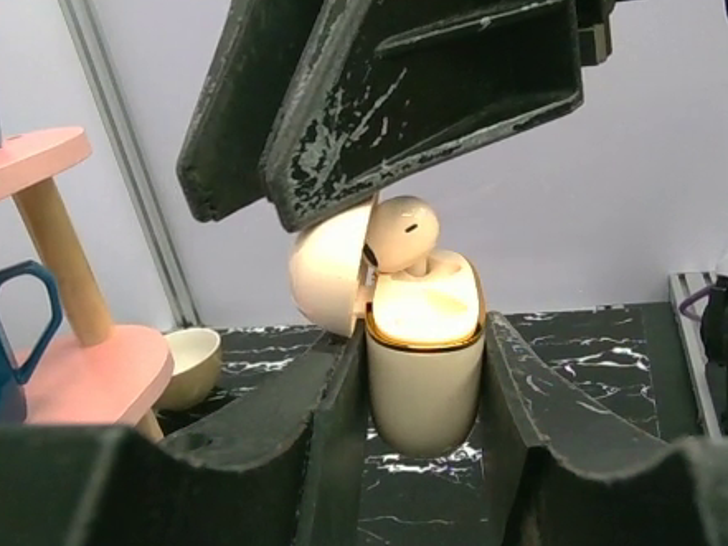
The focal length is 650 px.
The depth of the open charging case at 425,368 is 112 mm.
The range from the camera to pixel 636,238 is 798 mm.
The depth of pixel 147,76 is 904 mm.
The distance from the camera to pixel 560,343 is 729 mm.
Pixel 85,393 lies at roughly 465 mm from the camera.
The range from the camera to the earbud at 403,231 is 127 mm.
